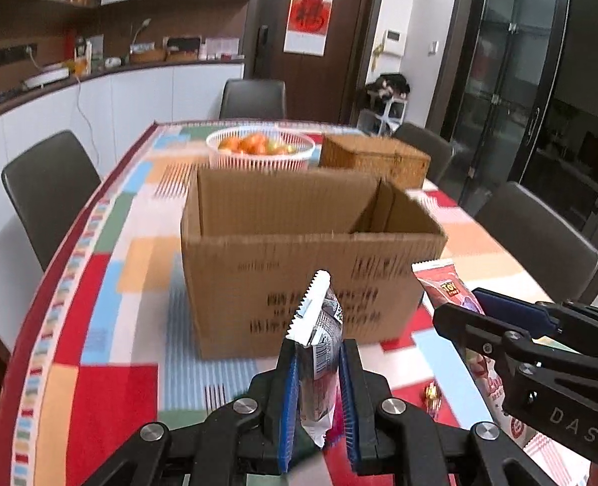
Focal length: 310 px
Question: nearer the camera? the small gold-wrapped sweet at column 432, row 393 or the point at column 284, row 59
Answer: The small gold-wrapped sweet at column 432, row 393, it seems.

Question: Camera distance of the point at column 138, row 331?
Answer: Depth: 32 centimetres.

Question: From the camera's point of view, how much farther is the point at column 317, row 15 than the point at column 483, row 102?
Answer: Close to 47 centimetres.

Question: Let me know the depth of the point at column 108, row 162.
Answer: Maybe 171 centimetres.

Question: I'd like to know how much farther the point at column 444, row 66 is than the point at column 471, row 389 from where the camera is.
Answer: Around 137 centimetres deeper.

